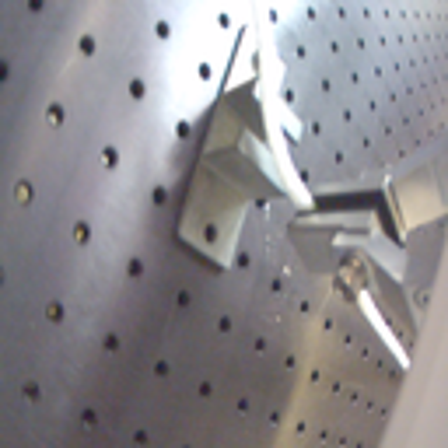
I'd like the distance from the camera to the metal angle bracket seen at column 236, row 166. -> 15.2 centimeters.
